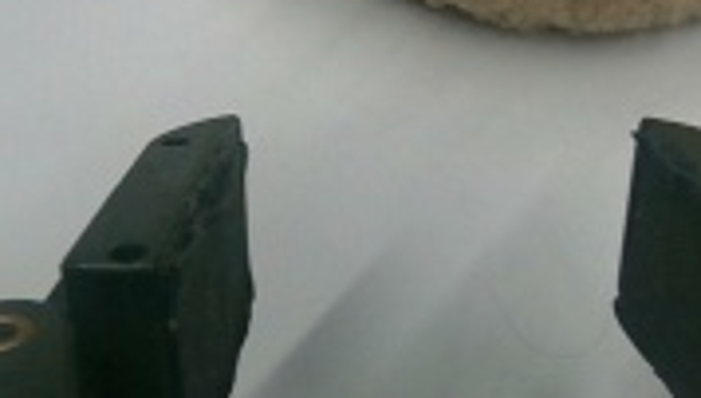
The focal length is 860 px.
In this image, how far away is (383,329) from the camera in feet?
0.40

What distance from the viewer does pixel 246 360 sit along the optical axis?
118mm

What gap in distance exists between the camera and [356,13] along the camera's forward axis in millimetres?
151

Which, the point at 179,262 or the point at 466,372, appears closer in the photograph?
the point at 179,262

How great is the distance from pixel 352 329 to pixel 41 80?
0.07 meters

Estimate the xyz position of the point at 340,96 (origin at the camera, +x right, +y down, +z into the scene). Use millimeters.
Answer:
(-1, -17, 141)

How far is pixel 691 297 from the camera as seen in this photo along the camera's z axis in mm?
85

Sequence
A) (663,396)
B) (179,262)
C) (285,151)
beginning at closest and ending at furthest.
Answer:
(179,262) < (663,396) < (285,151)

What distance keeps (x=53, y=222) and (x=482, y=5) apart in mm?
76

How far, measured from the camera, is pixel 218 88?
0.467 feet

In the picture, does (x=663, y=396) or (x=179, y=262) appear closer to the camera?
(x=179, y=262)

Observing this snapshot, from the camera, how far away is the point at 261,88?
0.467 feet

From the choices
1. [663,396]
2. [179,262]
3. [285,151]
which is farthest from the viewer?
[285,151]

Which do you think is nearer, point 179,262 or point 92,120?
point 179,262

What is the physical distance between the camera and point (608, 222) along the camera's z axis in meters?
0.13

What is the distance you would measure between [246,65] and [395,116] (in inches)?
1.06

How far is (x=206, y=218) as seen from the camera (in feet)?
0.27

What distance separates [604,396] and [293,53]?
7.5 cm

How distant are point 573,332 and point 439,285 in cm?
2.0

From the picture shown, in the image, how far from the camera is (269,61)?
0.476 feet

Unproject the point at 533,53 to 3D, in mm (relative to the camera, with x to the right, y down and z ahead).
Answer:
(31, -25, 146)

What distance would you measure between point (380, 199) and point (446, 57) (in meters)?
0.03

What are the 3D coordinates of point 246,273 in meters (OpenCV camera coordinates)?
(-0.012, 0.009, 0.098)
